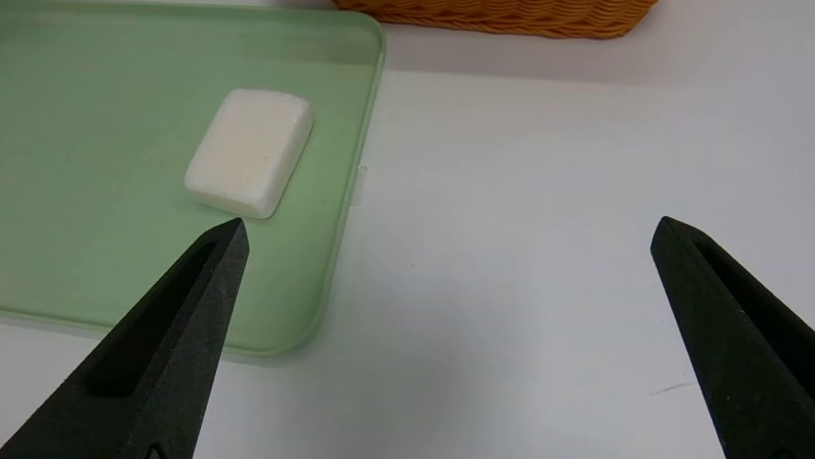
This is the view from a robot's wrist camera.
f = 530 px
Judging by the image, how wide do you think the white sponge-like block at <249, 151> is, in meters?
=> Approximately 0.062 m.
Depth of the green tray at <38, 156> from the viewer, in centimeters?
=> Around 39.2 cm.
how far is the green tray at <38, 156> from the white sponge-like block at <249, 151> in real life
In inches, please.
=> Around 7.1 in, point to point.
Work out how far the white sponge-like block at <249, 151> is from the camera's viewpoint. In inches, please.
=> Estimated at 13.4 in.
